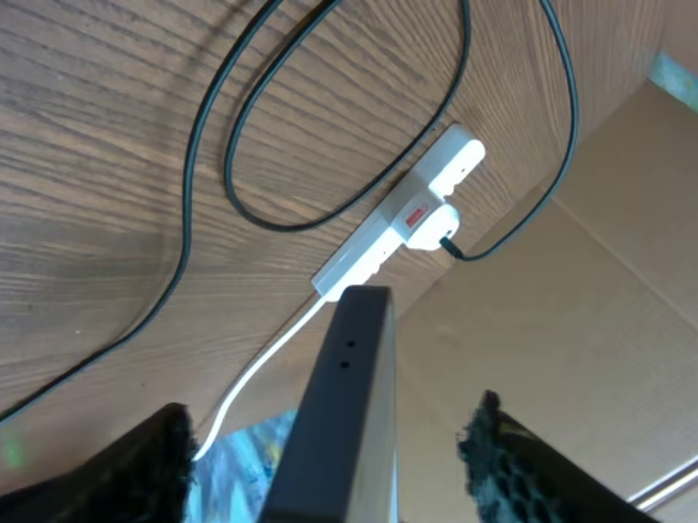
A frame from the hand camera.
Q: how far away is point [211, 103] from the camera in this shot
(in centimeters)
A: 21.2 centimeters
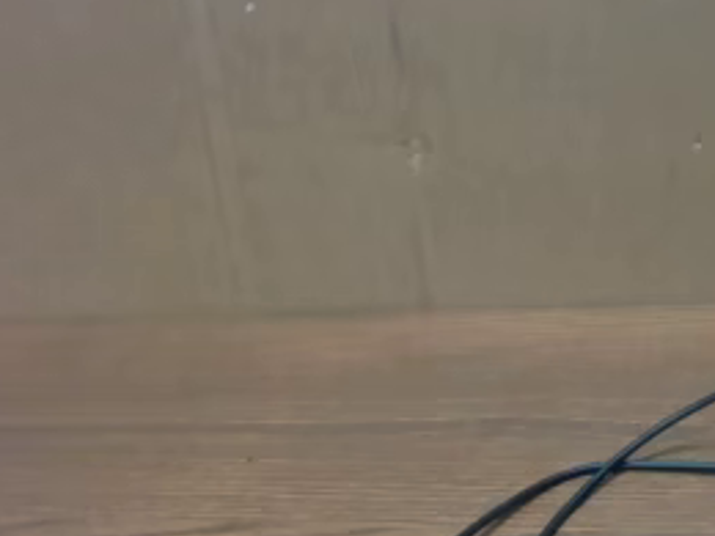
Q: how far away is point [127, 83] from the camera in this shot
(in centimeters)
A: 68.0 centimeters
